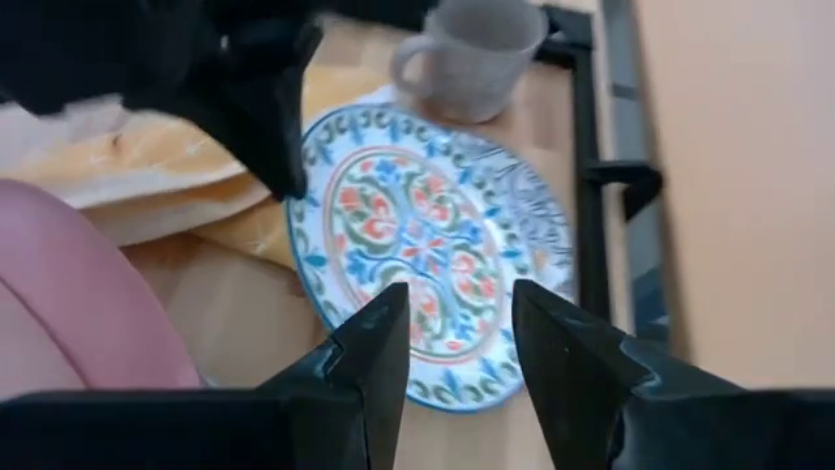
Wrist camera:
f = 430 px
Give the fingertip-relative position of the small grey mug located at (x=476, y=54), gripper frame. Answer: right 0.035 m; up 0.071 m; forward 0.268 m
In this image, is the black frame rail located at (x=613, y=171) less than 0.22 m from the tips of the fingers? Write 1 for yes and 0 for no. Answer: 0
